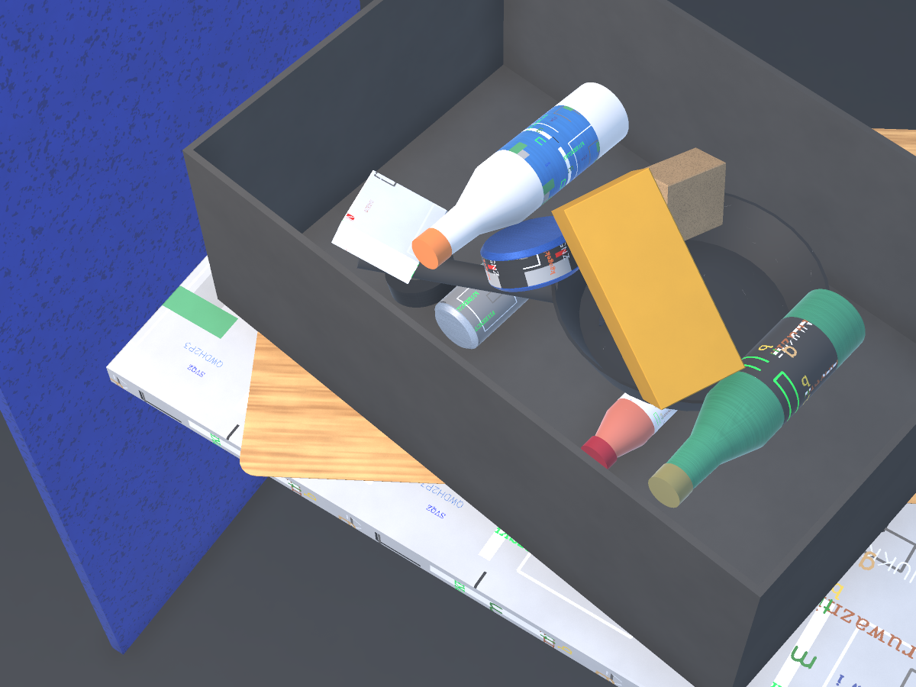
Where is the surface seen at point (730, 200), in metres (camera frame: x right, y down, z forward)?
(0.245, -0.128, 1.550)

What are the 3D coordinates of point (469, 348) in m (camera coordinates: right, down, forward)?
(0.010, 0.005, 1.569)

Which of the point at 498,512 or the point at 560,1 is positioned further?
the point at 560,1

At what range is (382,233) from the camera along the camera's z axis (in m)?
1.446

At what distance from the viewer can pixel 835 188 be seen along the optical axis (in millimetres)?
1512

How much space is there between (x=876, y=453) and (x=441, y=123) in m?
0.540

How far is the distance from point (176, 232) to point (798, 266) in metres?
0.758

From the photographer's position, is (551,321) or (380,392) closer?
(380,392)

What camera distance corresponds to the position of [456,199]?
1676 mm

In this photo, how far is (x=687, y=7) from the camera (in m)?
3.025

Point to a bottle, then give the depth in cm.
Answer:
[763, 391], 134.4 cm

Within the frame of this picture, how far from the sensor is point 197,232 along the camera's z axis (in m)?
1.997

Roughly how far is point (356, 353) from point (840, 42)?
5.807ft

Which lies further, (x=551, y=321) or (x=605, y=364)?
(x=551, y=321)

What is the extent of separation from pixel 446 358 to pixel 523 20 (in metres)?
0.493

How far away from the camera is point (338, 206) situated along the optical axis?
5.491 ft

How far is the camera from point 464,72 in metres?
1.716

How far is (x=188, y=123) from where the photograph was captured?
1864mm
